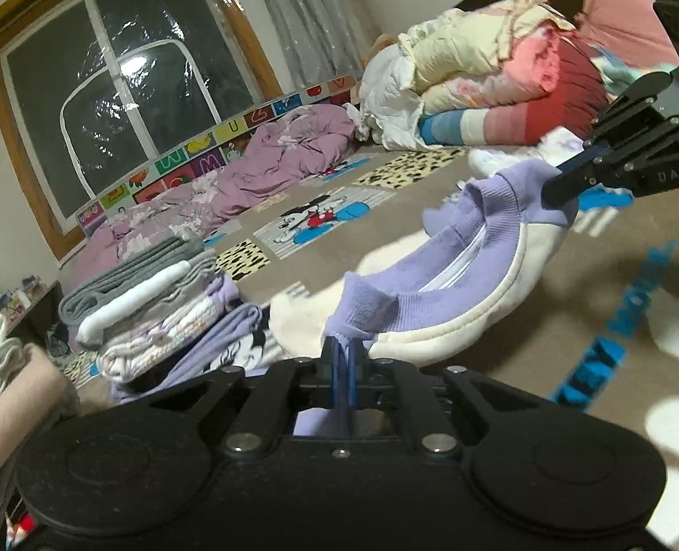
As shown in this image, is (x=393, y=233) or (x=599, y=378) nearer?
(x=599, y=378)

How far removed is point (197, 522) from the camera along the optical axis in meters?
0.04

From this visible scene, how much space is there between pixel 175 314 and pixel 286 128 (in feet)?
4.14

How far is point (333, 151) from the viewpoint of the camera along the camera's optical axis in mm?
1303

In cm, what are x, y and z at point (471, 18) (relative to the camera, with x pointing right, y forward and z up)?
(34.5, 62.5, 67.4)

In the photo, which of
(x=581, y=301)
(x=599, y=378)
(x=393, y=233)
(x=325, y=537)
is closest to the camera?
(x=325, y=537)

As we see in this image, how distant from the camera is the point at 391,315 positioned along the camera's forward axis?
0.18m

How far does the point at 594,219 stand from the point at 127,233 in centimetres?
157.6

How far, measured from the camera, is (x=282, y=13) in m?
1.35

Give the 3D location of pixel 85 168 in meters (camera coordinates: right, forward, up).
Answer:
(-1.290, 1.256, 0.535)

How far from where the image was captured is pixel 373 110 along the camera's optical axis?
45.57 inches

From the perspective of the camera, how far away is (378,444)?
0.06m

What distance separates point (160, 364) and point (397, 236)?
419 millimetres

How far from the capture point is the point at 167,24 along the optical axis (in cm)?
121.1

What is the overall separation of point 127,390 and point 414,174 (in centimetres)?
76.5

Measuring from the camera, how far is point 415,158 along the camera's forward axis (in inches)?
36.54

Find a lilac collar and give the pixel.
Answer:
(456, 289)

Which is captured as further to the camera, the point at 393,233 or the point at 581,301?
the point at 393,233
